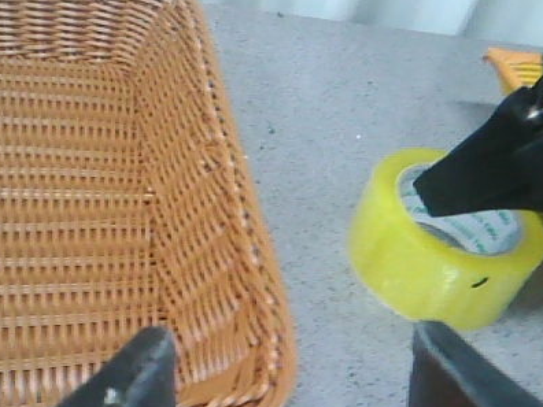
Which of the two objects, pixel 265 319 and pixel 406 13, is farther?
pixel 406 13

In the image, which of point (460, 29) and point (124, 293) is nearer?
point (124, 293)

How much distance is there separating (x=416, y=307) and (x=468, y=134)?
0.23m

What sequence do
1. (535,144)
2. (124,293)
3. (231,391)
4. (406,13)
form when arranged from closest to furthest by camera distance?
(231,391) < (535,144) < (124,293) < (406,13)

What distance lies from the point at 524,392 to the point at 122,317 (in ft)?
0.82

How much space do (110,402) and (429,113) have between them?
51.5 centimetres

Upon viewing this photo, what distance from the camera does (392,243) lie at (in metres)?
0.37

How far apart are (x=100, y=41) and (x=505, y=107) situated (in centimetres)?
28.1

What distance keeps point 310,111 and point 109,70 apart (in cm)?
15.1

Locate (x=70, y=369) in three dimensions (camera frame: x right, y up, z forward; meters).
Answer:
(-0.085, -0.070, 0.288)

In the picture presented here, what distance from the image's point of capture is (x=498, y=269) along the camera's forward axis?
358mm

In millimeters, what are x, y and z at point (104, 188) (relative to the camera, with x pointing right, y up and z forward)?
(-91, 8, 373)

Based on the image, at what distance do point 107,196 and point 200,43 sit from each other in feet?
0.36

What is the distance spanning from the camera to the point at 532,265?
0.37 metres

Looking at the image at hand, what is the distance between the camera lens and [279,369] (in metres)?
0.25

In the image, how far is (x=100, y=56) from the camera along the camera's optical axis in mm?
459

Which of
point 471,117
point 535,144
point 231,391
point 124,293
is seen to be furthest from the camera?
point 471,117

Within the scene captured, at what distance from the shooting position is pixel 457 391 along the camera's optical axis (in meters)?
0.09

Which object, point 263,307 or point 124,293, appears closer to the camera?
point 263,307

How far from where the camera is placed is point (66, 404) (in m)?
0.08

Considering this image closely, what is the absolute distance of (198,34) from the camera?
41.4cm

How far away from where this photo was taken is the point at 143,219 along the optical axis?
36.3cm

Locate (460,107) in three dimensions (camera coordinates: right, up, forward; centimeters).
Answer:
(16.4, 8.3, 58.5)
